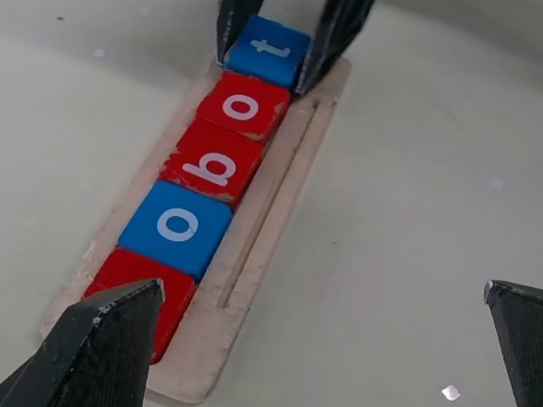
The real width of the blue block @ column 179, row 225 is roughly 3.1cm.
